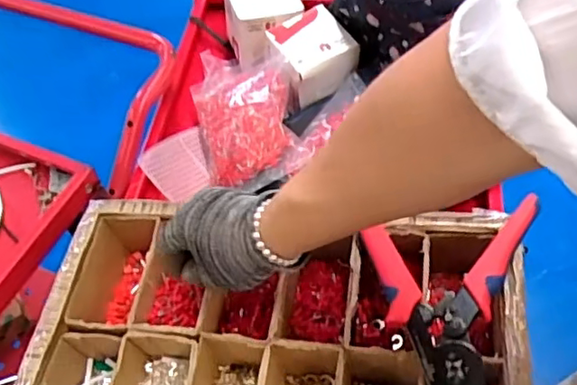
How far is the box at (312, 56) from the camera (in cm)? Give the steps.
Edge pixels: (294, 16), (333, 93)
Actual size ≈ 10.4 cm
Size in pixels = √((333 − 294)² + (93 − 16)²) = 86 px
Focal length ≈ 600 px
Depth = focal length × actual size / size in pixels = 600 × 10.4 / 86 = 72.6 cm
